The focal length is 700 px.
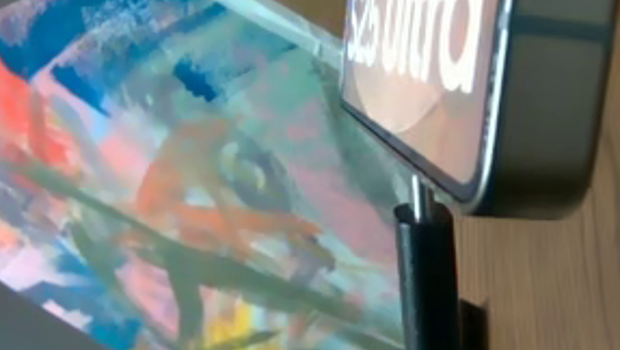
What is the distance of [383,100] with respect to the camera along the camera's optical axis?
8.2 cm

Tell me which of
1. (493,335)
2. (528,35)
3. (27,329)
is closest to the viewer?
(528,35)

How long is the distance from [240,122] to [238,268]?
0.958ft

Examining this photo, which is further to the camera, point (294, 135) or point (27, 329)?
point (294, 135)

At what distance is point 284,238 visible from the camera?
3.545ft

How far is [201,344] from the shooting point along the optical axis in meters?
1.289

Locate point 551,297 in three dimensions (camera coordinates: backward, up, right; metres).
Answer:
(-0.458, -0.083, 0.164)

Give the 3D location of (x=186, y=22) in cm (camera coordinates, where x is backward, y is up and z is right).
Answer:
(-86.6, 18.2, -14.3)

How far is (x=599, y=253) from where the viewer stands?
42.9cm

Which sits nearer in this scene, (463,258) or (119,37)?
(463,258)

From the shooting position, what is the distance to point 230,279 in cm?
116.3

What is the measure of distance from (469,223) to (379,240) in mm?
420

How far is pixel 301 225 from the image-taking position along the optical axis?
1.053 metres

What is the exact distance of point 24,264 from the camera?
1.220 meters

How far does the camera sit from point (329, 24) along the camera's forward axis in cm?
81.9

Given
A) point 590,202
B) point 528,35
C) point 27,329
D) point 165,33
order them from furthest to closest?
point 165,33 > point 590,202 > point 27,329 > point 528,35

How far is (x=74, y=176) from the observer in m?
1.071

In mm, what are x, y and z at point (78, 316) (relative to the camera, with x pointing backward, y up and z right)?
(-1293, -245, -392)

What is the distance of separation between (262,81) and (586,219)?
52.7 centimetres

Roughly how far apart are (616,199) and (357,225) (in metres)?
0.610

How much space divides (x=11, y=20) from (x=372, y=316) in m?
0.672

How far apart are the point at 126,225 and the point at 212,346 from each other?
0.302 meters

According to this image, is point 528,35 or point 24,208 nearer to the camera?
point 528,35
